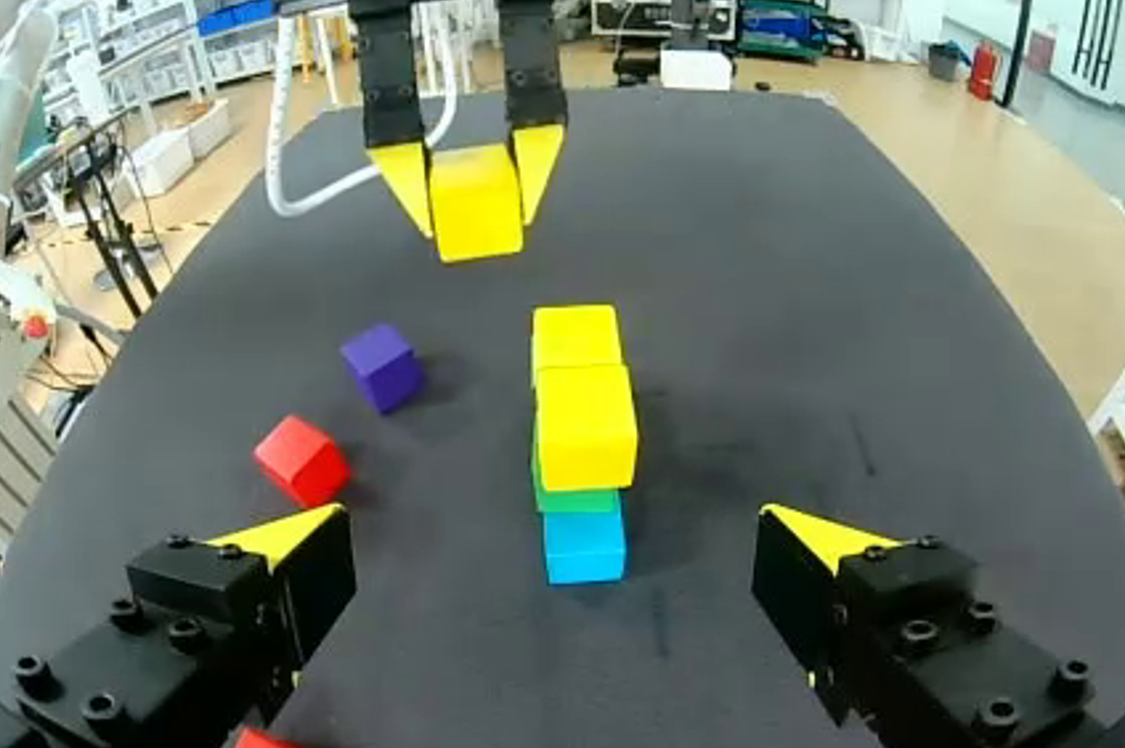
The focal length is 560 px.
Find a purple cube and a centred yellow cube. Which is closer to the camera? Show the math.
Purple cube: at (383, 362), depth ≈ 27.4 cm
Centred yellow cube: at (590, 431), depth ≈ 16.7 cm
Comparison: 16.7 < 27.4
Closer: centred yellow cube
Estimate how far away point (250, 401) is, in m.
0.291
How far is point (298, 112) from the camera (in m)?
2.855
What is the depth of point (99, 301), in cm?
161.1
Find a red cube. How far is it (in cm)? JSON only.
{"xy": [301, 457], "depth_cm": 22.9}
